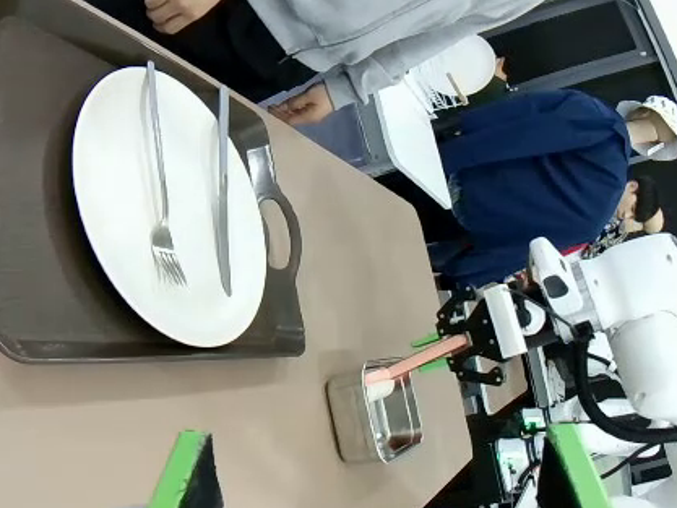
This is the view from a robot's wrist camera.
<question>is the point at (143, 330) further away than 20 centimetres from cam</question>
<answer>yes</answer>
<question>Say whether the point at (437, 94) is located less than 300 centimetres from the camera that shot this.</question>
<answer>yes</answer>
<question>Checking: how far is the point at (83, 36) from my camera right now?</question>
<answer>44.5 centimetres</answer>
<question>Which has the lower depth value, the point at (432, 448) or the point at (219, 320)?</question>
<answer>the point at (219, 320)</answer>
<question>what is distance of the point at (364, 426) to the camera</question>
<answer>66.1 centimetres</answer>
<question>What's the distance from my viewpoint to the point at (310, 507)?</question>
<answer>59.2 centimetres</answer>
